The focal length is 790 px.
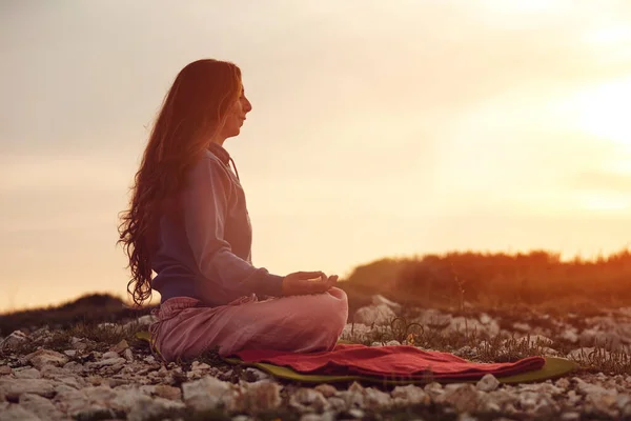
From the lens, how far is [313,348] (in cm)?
616

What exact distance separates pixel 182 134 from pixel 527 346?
4.19m

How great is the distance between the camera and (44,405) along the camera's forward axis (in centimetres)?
489

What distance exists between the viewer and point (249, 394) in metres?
4.57

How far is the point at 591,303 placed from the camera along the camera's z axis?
14945 mm

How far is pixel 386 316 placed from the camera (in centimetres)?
1220

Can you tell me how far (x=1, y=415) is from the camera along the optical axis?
457cm

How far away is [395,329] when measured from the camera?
9305 millimetres

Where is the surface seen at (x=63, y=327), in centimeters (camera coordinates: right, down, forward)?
(-376, 175, 1183)

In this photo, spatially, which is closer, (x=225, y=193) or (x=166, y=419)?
(x=166, y=419)

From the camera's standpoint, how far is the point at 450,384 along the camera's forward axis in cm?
518

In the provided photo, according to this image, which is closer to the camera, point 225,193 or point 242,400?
point 242,400

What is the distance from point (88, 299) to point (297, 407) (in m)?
13.4

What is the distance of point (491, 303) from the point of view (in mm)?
16516

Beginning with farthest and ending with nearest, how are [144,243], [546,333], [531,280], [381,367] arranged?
[531,280] → [546,333] → [144,243] → [381,367]

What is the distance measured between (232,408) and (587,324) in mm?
10255

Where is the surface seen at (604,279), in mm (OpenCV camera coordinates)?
(6410, 1530, 17578)

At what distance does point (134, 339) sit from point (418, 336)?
126 inches

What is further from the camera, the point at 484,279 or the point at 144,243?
the point at 484,279

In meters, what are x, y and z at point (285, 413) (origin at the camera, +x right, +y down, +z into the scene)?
(-0.16, 1.10, 4.30)

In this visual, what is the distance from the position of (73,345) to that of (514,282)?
1232cm

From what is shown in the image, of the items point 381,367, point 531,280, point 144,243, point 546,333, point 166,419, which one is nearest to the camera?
point 166,419

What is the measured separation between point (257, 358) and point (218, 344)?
50cm
